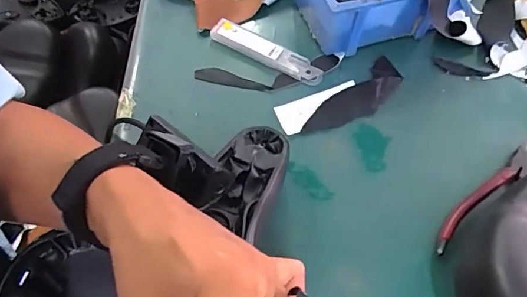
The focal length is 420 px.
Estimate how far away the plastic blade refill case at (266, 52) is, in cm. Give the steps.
Opposite edges: (214, 27), (322, 79)
Physical size: about 12.6 cm
Size in pixels = sqrt((322 - 214)^2 + (79 - 27)^2) = 120 px
Depth = focal length * physical size / size in pixels = 420 * 12.6 / 120 = 44.1 cm
